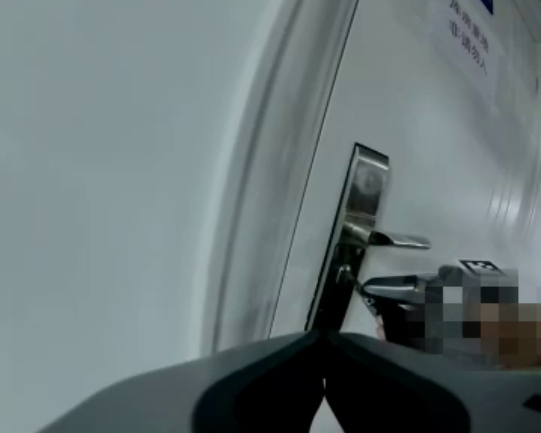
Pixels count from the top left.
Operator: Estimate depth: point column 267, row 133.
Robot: 25.3 centimeters
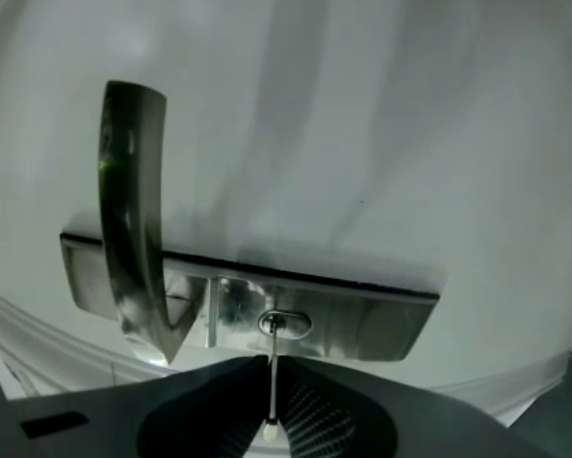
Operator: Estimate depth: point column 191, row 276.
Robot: 12.5 centimeters
